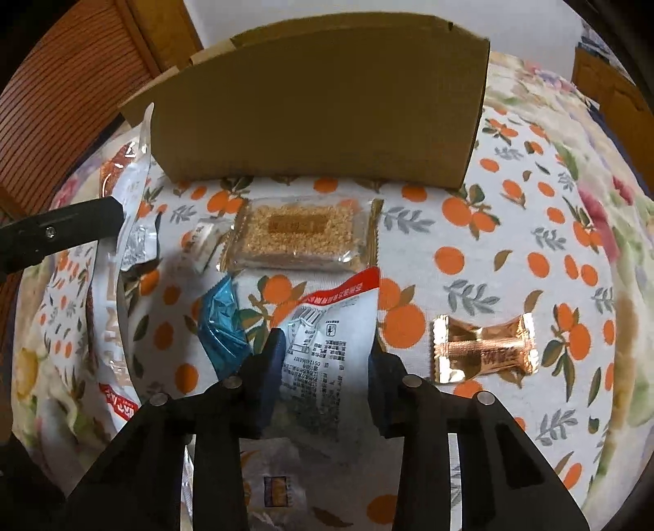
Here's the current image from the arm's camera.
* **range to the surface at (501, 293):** 13cm
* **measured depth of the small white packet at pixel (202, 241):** 17cm
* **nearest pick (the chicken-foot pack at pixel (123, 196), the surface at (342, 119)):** the chicken-foot pack at pixel (123, 196)
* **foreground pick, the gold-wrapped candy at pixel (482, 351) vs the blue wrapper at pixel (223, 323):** the gold-wrapped candy
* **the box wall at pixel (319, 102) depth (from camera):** 14cm
